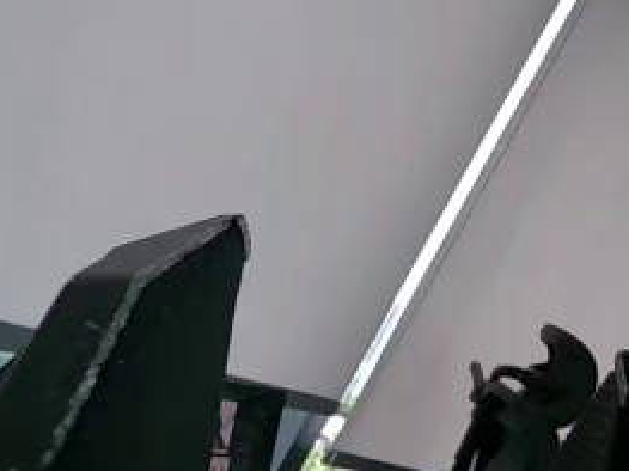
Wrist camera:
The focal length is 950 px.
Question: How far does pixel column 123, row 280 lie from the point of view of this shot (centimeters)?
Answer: 7.8 centimeters

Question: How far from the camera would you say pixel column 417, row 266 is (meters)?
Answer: 1.352 meters

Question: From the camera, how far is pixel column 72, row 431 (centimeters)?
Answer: 6.6 centimeters

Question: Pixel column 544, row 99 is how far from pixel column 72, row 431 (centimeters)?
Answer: 138.8 centimeters

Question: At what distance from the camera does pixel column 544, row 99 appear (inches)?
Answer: 54.7 inches

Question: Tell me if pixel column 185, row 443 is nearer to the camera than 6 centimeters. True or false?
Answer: false

